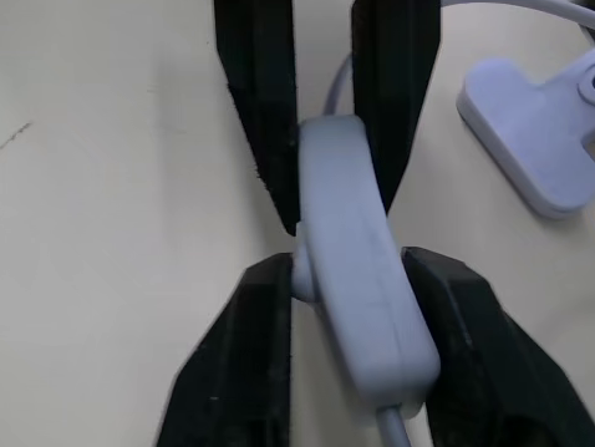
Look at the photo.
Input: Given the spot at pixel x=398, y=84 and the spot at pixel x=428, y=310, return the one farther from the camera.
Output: I think the spot at pixel x=398, y=84.
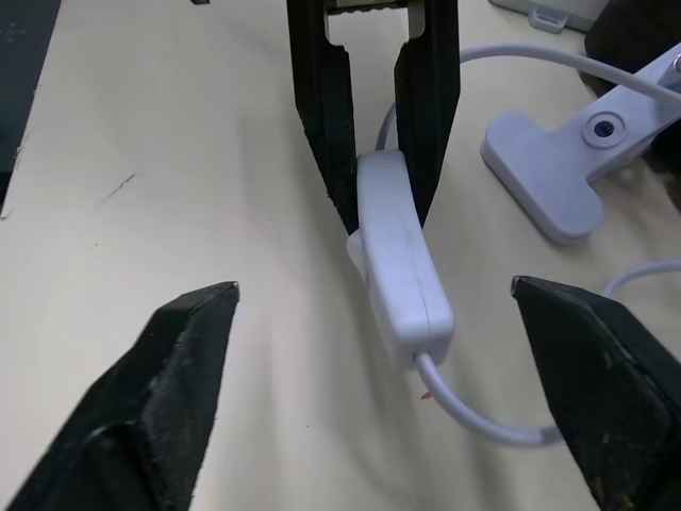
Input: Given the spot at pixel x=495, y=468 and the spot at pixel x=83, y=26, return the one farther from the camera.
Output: I think the spot at pixel x=83, y=26.
